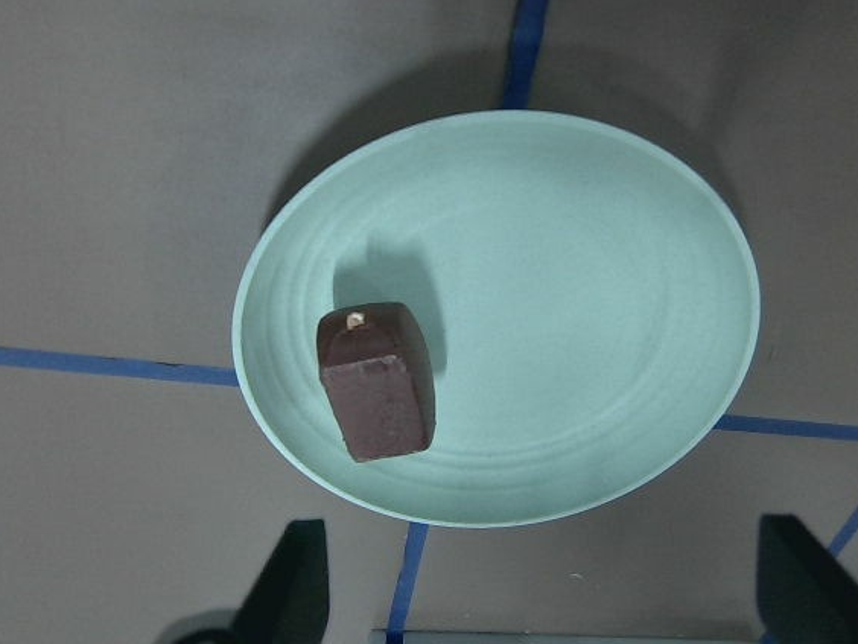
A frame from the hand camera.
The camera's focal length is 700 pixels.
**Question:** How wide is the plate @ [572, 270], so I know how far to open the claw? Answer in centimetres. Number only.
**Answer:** 19.1

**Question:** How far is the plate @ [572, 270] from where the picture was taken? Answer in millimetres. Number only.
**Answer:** 274

